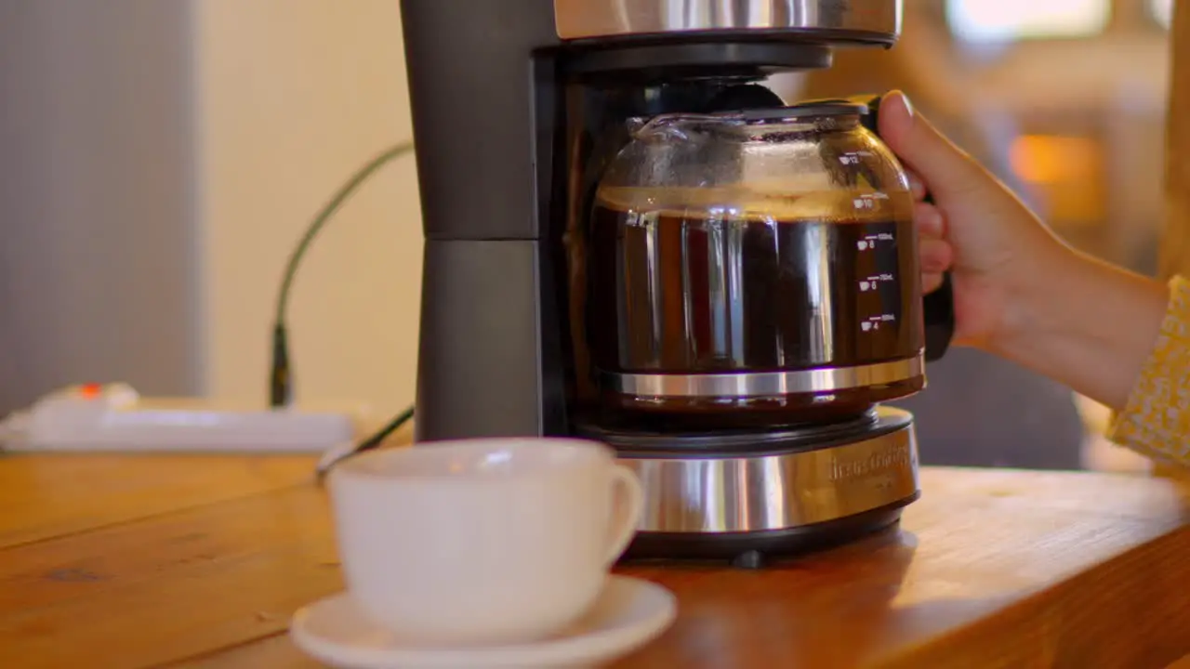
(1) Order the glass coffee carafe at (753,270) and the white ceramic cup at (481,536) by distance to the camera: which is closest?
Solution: white ceramic cup
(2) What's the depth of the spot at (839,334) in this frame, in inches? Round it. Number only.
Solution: 41
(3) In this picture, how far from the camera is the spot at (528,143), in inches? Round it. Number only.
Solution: 42
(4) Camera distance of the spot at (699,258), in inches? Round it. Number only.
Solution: 41
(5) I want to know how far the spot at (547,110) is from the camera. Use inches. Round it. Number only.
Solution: 42
